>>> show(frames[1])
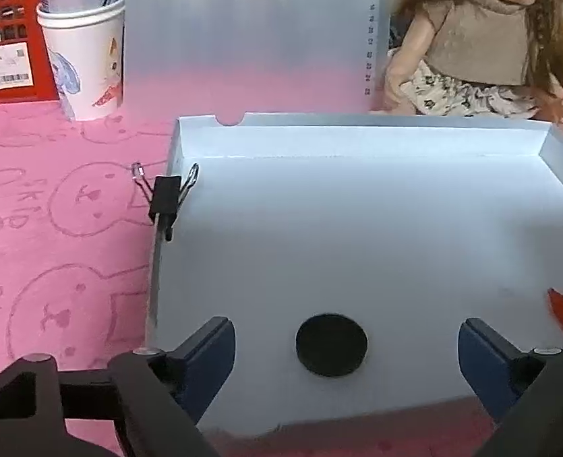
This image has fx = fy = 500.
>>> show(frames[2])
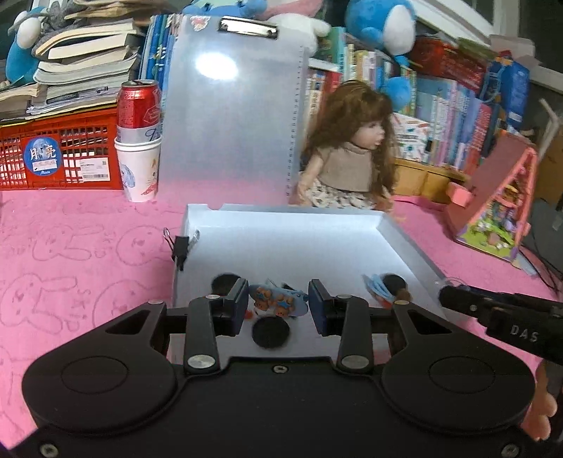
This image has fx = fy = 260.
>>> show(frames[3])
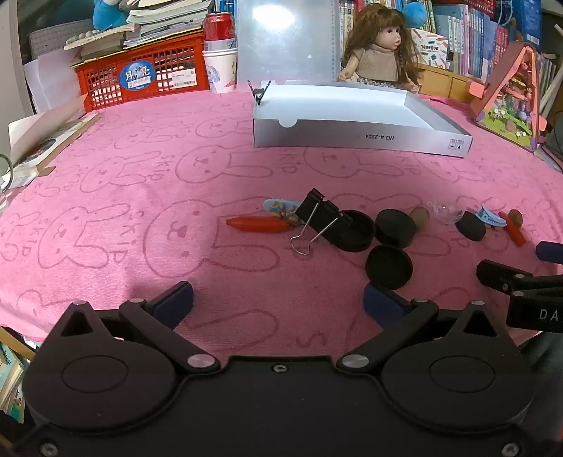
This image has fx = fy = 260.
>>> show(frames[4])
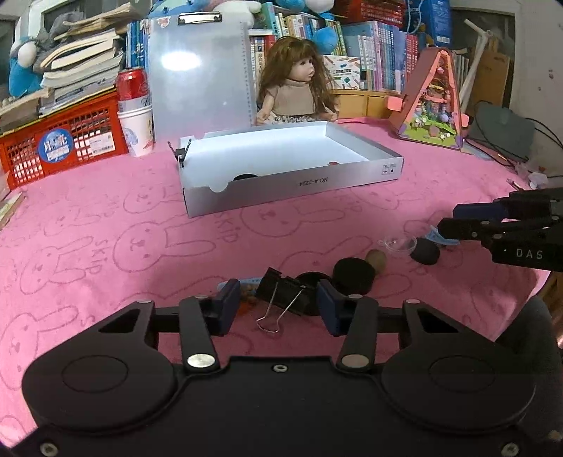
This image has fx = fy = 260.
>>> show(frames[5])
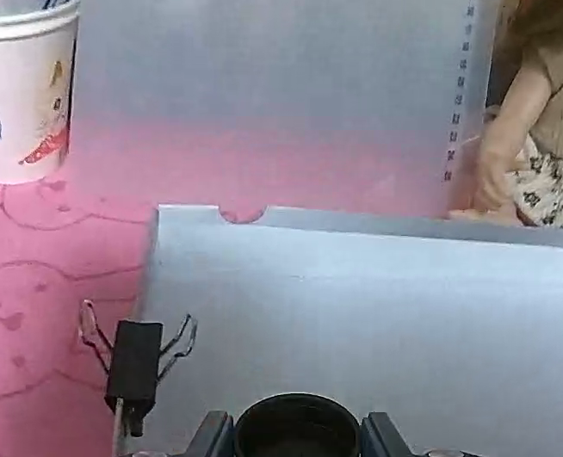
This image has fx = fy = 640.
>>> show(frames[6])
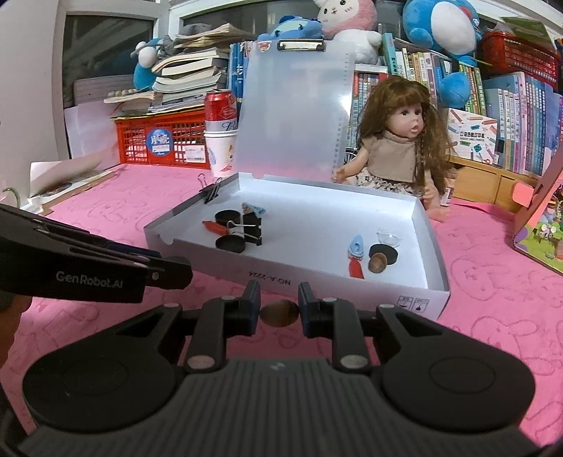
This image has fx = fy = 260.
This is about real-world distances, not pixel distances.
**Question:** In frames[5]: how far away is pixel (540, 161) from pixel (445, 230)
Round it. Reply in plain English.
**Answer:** My estimate is 0.12 m.

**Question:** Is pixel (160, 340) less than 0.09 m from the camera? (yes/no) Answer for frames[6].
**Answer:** Yes

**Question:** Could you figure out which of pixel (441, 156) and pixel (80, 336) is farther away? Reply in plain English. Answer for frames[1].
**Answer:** Pixel (441, 156) is further away.

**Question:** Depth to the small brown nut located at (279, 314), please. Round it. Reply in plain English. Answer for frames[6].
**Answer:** The camera is 0.13 m from the small brown nut located at (279, 314).

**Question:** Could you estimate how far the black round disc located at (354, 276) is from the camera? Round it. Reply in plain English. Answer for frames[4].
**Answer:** Roughly 0.19 m.

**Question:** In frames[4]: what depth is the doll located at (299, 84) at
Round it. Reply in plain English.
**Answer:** It's 0.51 m away.

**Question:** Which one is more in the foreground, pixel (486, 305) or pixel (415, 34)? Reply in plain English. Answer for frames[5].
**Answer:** Should be pixel (486, 305).

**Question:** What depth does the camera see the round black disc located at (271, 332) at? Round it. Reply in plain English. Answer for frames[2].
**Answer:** 0.21 m from the camera.

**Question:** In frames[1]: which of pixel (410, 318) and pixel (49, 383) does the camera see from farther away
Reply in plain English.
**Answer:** Farther: pixel (410, 318)

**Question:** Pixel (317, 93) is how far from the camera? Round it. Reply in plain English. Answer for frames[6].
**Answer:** It's roughly 0.45 m from the lens.

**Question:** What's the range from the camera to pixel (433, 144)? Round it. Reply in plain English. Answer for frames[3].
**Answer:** Roughly 0.28 m.

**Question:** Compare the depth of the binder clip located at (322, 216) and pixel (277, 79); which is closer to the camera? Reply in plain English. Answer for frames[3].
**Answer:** The binder clip located at (322, 216), by the look of it.

